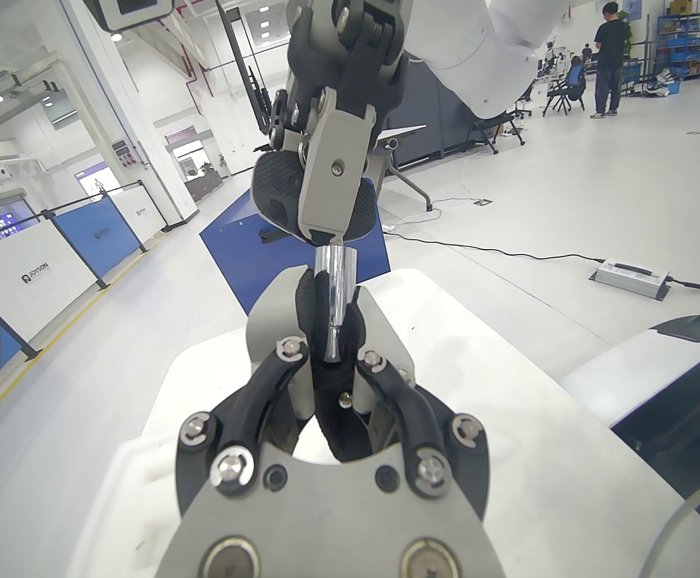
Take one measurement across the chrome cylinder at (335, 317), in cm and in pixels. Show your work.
Actual size ~ 5.0 cm
Endpoints: (335, 245), (335, 362)
Size in the image = 362 - 245 = 117 px
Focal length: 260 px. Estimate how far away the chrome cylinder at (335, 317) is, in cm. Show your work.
Depth = focal length * actual size / size in the image = 260 * 5.0 / 117 = 11.1 cm
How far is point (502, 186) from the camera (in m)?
2.49
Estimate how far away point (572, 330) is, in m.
1.03
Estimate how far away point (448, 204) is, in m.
2.53
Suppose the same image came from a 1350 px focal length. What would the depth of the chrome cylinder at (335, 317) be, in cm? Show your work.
Depth = focal length * actual size / size in the image = 1350 * 5.0 / 117 = 57.7 cm
